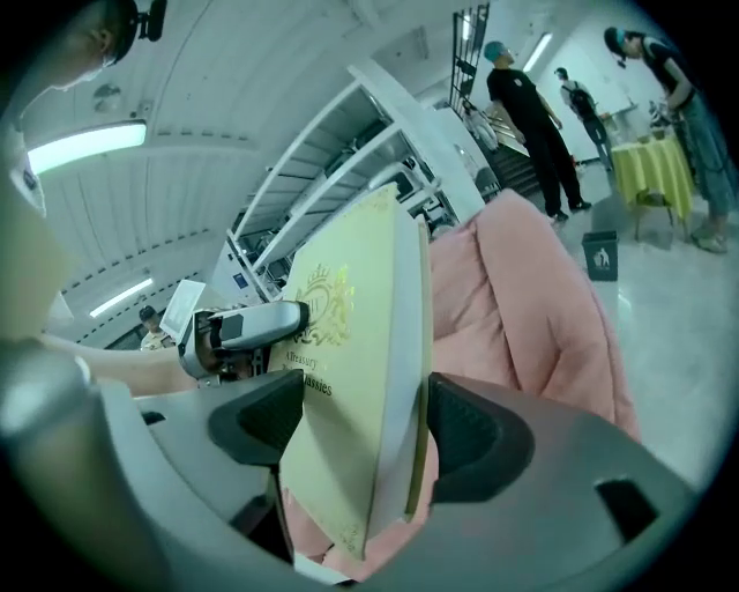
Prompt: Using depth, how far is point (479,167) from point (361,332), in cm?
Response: Approx. 354.5 cm.

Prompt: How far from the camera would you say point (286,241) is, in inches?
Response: Approx. 61.6 in.

